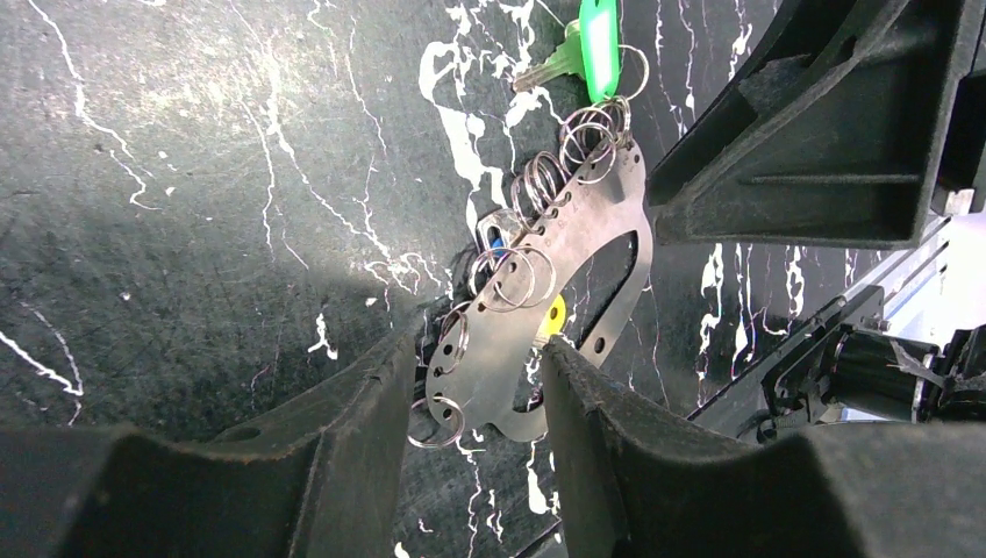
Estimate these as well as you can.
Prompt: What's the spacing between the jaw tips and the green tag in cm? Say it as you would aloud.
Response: Thirteen centimetres.

